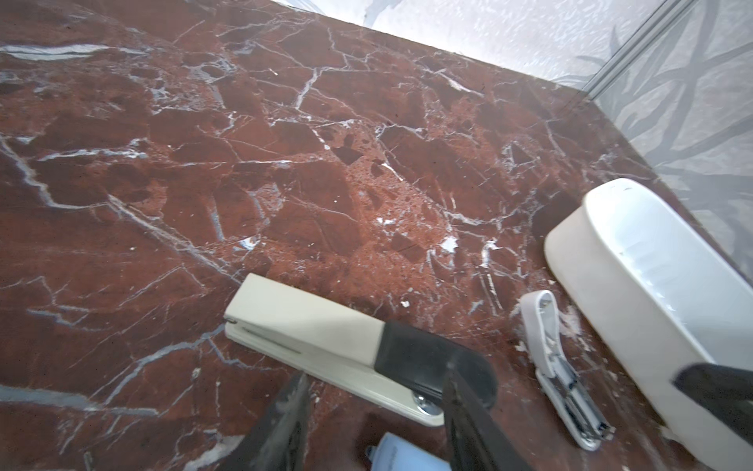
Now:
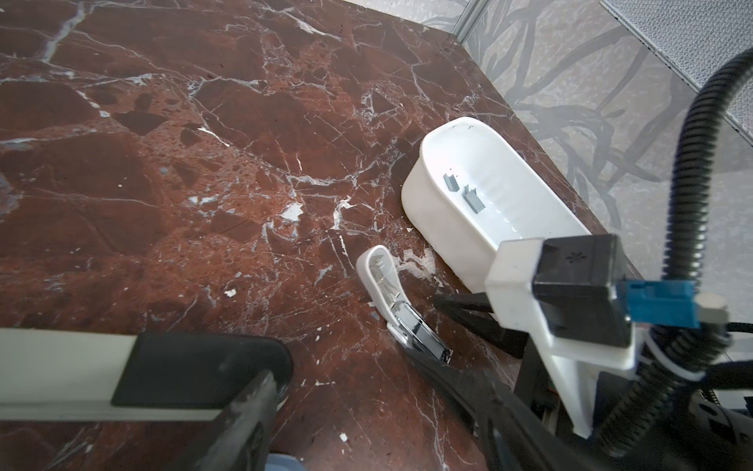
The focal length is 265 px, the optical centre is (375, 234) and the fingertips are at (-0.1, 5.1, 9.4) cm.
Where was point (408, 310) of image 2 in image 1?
[562, 365]
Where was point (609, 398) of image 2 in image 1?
out of view
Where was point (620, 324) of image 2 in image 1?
out of view
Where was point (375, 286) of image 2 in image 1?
[541, 330]
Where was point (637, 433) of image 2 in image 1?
out of view
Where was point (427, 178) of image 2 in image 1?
[593, 237]
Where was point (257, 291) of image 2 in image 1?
[424, 308]
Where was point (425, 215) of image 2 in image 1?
[579, 272]
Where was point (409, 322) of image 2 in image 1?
[564, 379]
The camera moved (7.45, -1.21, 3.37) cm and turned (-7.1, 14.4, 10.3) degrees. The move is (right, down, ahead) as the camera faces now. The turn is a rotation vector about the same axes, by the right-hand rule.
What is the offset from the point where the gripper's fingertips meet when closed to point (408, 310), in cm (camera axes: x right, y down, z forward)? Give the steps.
Same point in image 1: (562, 365)
Lens distortion: small
With the camera's turn undone = (562, 365) rotated by (7.1, -14.4, -10.3) degrees = (484, 289)
Disparity in x = 484 - 408 = 76 px
Pixels from centre = 484 - 375 = 109 px
Depth = (focal length × move right - pixels from centre × move ahead) / disparity = (265 × 7.45 - 109 × 3.37) / 76 = (1974.25 - 367.33) / 76 = 1606.92 / 76 = 21.1 cm
Right of the camera ≈ 2.6 cm
Down from the camera ≈ 5.7 cm
From the fingertips = (right, down, depth) - fingertips = (2.6, 5.7, 21.1) - (-0.1, 5.1, 9.4) = (2.7, 0.6, 11.7) cm
Would the fingertips close on that exact spot? no
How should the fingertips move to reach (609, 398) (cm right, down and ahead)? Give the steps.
Same point in image 1: out of view, so can't triangulate
Depth ≈ 13.5 cm
Right of the camera ≈ 12.0 cm
Down from the camera ≈ 7.9 cm
From the fingertips = (right, down, depth) - fingertips = (12.0, 7.9, 13.5) - (-0.1, 5.1, 9.4) = (12.1, 2.8, 4.1) cm
Would the fingertips close on that exact spot? no
